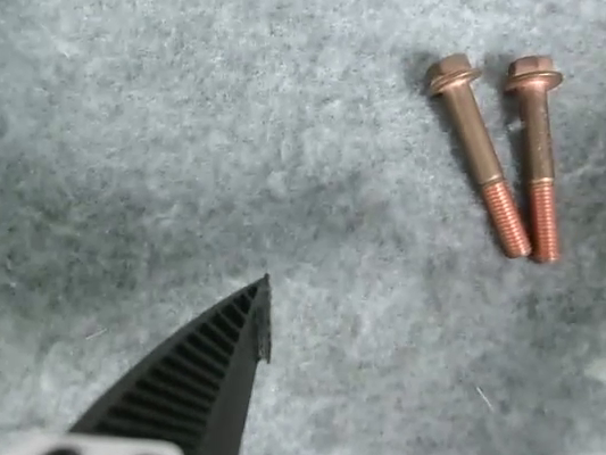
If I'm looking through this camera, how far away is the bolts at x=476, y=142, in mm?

186

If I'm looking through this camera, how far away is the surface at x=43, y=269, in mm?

163

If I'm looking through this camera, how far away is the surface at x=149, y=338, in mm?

164

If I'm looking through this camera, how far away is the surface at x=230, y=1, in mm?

191

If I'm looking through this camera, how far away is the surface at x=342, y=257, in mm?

178

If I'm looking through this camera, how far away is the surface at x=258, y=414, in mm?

165

